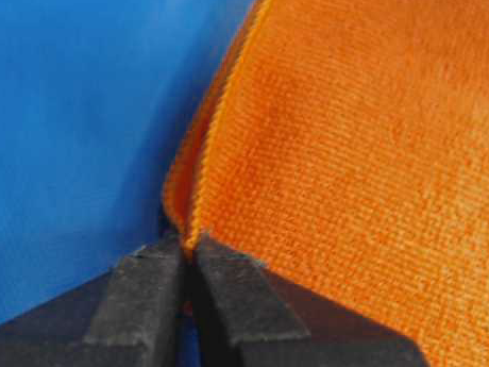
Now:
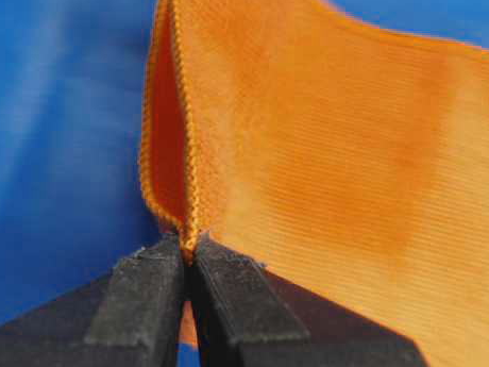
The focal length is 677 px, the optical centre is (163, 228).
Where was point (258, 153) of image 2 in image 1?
out of view
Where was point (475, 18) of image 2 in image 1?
out of view
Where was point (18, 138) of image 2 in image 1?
[168, 85]
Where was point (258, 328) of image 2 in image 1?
on the gripper
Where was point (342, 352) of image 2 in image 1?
on the gripper
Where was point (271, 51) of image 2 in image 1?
out of view
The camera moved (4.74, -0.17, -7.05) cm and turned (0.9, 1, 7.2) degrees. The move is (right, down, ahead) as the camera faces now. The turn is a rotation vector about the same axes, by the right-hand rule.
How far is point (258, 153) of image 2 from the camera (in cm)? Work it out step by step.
Match in image 1: out of view, so can't triangulate
Depth by eye: about 23.9 cm
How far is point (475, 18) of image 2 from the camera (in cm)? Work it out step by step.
Match in image 1: out of view, so can't triangulate
Depth by eye: about 27.5 cm
